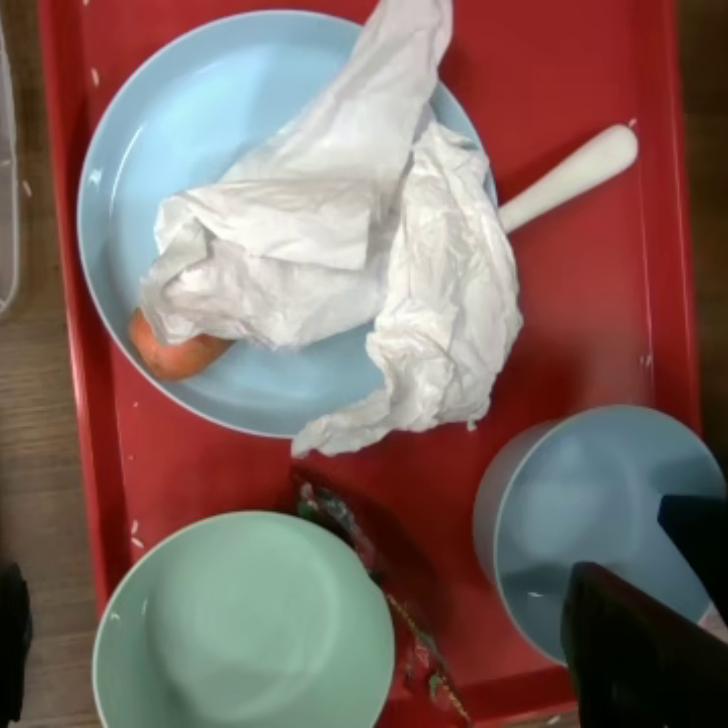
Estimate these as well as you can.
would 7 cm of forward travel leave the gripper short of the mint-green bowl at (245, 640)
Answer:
yes
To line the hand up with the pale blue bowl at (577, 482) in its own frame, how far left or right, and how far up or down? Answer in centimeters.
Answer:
right by 13.6 / down by 12.2
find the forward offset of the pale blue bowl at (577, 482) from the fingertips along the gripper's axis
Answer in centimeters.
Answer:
19.4
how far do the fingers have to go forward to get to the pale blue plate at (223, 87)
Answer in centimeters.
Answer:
24.3
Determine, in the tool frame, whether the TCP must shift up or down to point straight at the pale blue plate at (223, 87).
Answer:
up
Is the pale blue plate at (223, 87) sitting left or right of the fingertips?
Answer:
left
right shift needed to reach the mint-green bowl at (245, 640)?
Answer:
no
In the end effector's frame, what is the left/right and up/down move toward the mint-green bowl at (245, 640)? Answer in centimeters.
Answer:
left by 2.6 / down by 17.4
